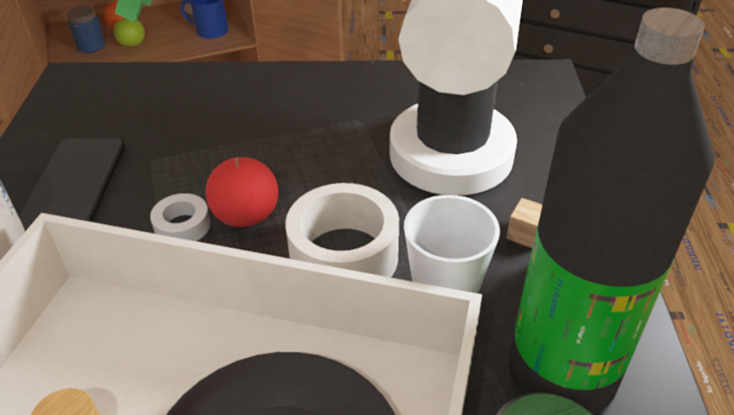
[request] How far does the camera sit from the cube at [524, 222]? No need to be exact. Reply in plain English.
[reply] The distance between the camera and the cube at [524, 222] comes out to 651 mm.
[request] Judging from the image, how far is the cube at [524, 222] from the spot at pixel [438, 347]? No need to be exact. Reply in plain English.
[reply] A string stretched from the cube at [524, 222] to the spot at pixel [438, 347] would measure 155 mm.
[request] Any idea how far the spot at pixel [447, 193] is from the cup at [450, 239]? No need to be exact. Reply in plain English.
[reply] A straight line from the spot at pixel [447, 193] to the cup at [450, 239] would be 112 mm long.
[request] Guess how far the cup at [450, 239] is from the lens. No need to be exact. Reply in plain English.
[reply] The cup at [450, 239] appears at a camera distance of 614 mm.
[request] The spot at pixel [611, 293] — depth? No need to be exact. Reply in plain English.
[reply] The distance between the camera and the spot at pixel [611, 293] comes out to 434 mm.
